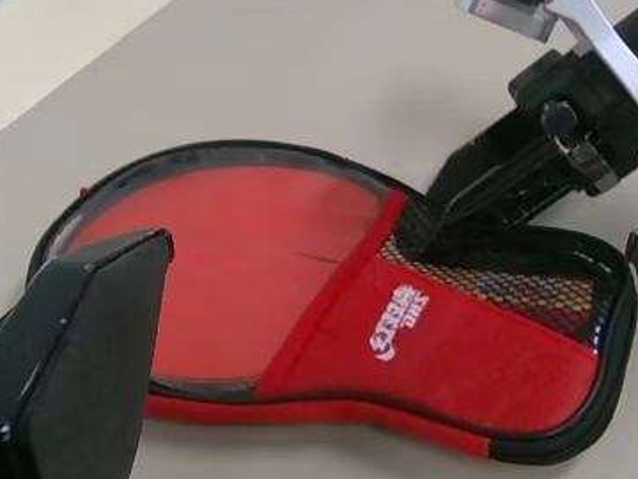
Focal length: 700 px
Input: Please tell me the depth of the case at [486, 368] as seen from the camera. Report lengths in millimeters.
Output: 261
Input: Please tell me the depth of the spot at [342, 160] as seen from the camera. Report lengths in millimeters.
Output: 386
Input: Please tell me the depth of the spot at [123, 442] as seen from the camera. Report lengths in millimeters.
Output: 83
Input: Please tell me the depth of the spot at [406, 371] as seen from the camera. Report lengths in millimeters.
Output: 265
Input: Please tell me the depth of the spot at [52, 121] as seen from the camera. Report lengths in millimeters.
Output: 473
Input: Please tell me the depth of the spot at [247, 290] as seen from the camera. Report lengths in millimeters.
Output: 318
